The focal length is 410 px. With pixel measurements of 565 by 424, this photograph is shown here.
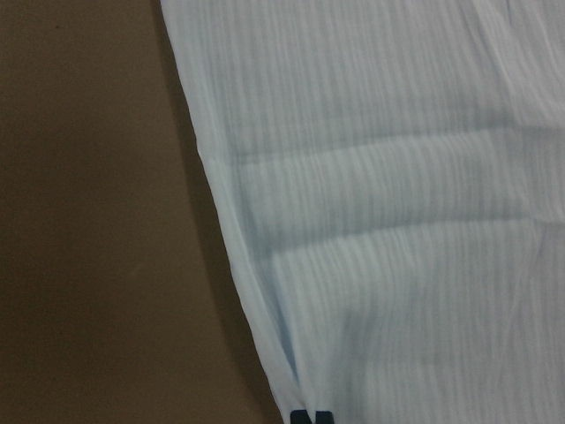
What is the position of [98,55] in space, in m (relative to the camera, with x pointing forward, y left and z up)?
(0.185, 0.083, 0.072)

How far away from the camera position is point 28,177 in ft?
0.58

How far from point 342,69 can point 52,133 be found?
13.2 cm

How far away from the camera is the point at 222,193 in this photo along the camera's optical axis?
17.8 cm

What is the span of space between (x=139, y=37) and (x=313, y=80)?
0.08 m

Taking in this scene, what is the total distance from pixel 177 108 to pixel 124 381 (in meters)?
0.12

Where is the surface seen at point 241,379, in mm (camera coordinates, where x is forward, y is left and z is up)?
(169, 17, -68)

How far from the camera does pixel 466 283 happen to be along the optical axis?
0.574 ft

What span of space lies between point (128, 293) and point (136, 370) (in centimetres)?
3.1

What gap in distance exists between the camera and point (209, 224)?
0.580ft

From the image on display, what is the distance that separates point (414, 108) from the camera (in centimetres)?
18.6

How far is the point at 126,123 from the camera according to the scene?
181 millimetres

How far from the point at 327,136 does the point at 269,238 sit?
5.2cm

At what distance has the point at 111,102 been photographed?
0.599 feet

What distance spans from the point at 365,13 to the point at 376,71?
29 millimetres

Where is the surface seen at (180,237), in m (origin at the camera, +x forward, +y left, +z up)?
(0.176, 0.044, -0.010)

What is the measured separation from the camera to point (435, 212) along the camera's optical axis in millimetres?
178

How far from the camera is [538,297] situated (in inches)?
6.93

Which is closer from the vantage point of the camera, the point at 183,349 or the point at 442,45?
the point at 183,349
